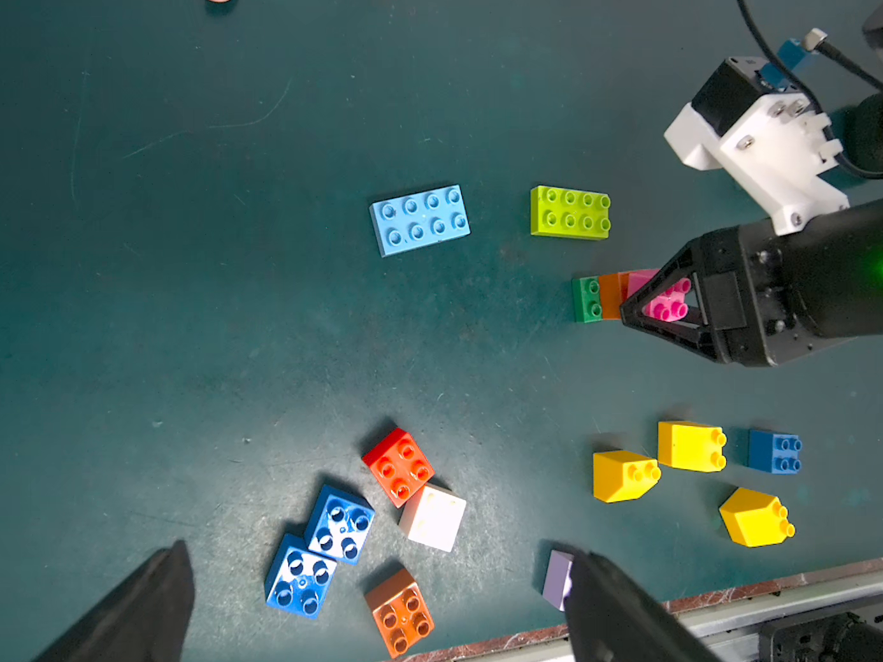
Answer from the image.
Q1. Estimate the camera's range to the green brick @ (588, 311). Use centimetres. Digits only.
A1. 31.0

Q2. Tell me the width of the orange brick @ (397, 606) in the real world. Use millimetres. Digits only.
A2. 32

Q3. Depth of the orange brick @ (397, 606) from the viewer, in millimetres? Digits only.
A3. 265

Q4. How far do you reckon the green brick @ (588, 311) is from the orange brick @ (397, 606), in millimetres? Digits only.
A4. 228

